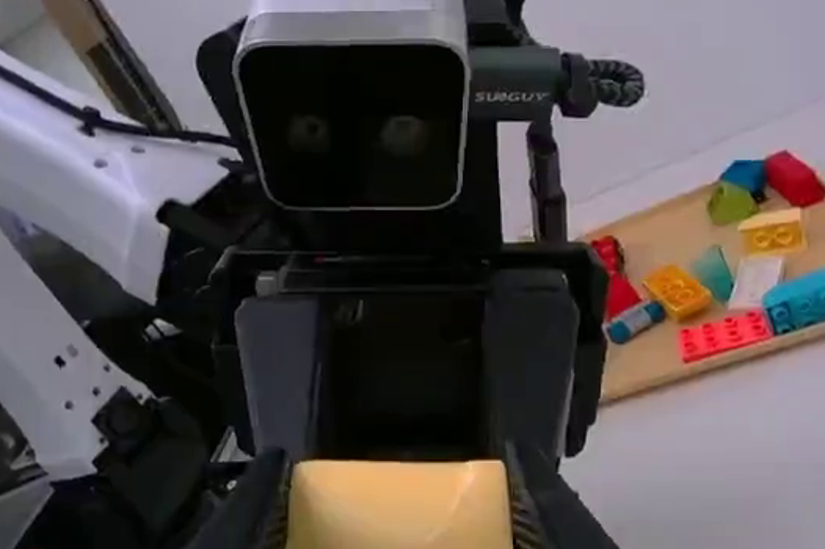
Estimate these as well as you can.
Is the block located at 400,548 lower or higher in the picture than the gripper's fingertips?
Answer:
lower
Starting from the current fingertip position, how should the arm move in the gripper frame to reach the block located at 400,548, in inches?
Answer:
0.0 left, 0.0 down, 0.5 back
